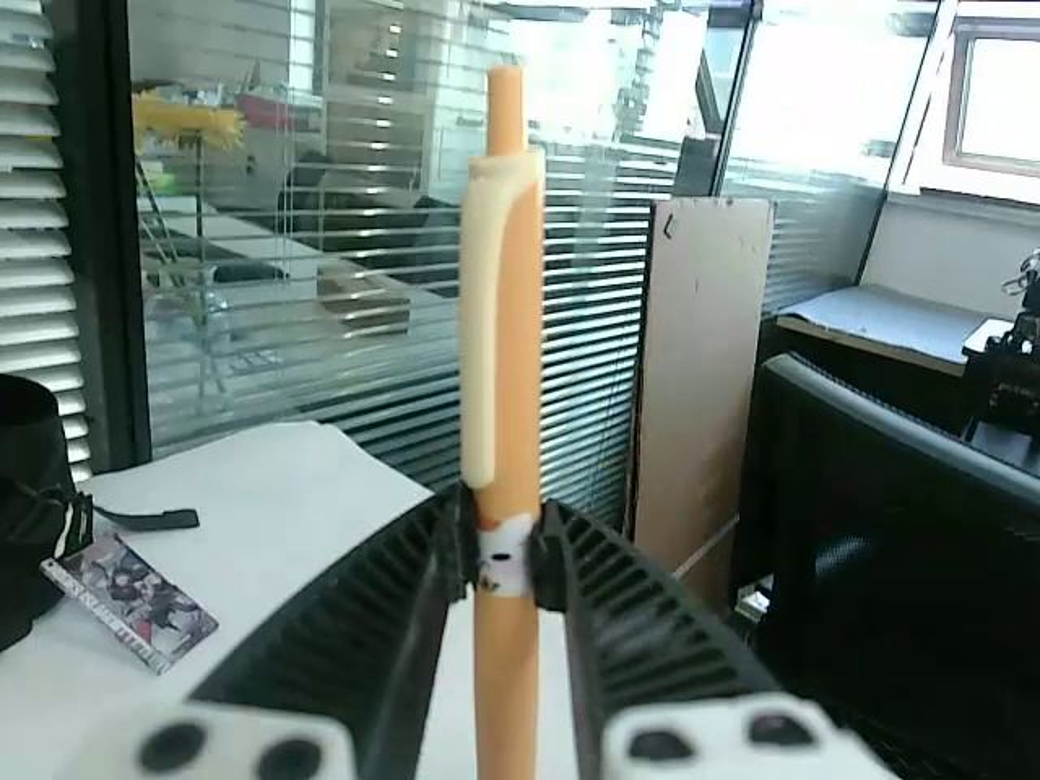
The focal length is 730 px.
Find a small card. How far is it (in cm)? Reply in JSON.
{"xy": [129, 597], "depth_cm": 45.4}
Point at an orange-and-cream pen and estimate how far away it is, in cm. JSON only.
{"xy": [506, 325], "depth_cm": 12.2}
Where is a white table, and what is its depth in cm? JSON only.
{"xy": [278, 520], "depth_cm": 58.2}
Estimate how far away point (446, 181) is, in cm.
77.8
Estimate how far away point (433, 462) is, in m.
0.91
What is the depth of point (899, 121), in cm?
150.9
